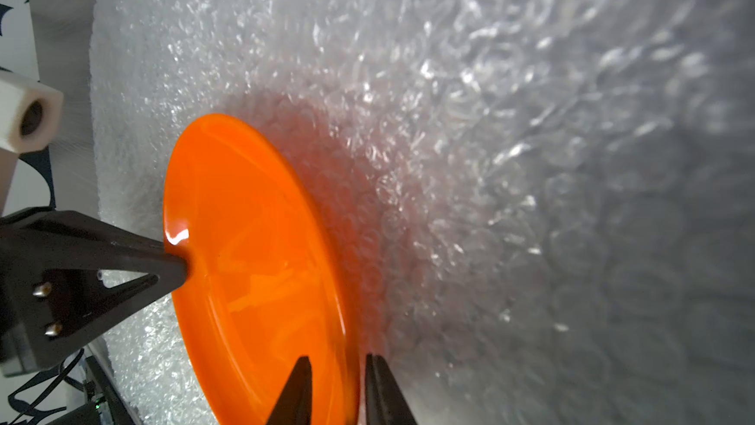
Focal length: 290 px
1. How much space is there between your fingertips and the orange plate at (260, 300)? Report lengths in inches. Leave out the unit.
3.0
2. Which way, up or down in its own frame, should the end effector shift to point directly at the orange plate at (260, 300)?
down
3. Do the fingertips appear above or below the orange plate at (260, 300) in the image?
below
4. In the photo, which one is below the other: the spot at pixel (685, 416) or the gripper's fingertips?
the spot at pixel (685, 416)
